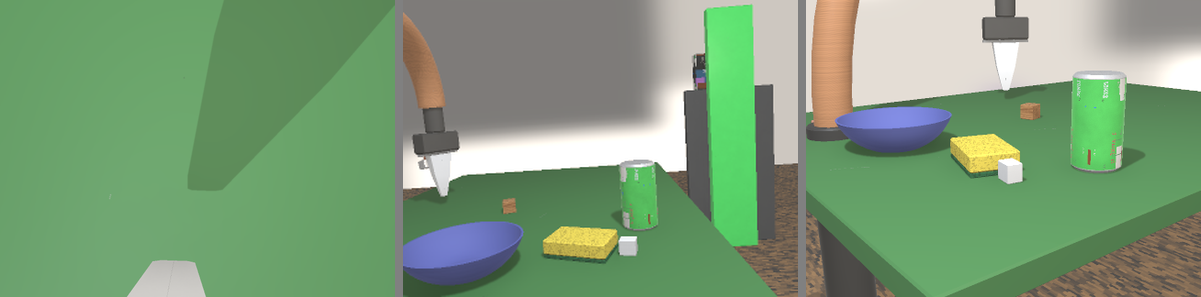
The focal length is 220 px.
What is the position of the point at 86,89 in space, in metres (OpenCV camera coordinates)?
(-0.048, -0.025, 0.094)

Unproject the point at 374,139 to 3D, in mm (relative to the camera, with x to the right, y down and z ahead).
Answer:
(77, -4, 95)

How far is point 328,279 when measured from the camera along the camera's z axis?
11.5 cm

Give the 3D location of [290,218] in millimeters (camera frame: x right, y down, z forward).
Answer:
(45, 34, 106)

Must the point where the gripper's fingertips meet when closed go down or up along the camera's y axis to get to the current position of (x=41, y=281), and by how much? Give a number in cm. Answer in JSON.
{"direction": "down", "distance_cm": 2.9}

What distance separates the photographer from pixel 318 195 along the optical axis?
0.10 meters

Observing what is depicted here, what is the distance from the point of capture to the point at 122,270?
0.387 feet

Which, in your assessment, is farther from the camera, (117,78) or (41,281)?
(41,281)

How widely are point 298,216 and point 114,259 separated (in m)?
0.10

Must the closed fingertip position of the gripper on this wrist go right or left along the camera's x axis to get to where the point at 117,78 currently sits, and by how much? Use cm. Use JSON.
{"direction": "left", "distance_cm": 2.4}

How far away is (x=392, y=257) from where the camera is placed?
0.11 meters

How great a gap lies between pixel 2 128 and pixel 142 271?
97mm

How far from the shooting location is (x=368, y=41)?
0.09m

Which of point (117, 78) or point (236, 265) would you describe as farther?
point (236, 265)

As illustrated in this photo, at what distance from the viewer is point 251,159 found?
0.10 m

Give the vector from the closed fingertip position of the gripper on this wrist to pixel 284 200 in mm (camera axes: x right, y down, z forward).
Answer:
(50, -21, 18)

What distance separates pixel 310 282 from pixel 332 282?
11 millimetres

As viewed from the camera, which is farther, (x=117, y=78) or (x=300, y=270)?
(x=300, y=270)

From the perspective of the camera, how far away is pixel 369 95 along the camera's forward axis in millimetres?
90

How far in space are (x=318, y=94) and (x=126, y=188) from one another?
9.5 cm

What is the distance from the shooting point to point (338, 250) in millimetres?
110

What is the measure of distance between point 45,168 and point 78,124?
0.03m

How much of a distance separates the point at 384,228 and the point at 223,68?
0.11 metres

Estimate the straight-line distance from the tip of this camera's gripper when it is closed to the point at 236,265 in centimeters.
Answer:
4.4

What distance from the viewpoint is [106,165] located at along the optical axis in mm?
102
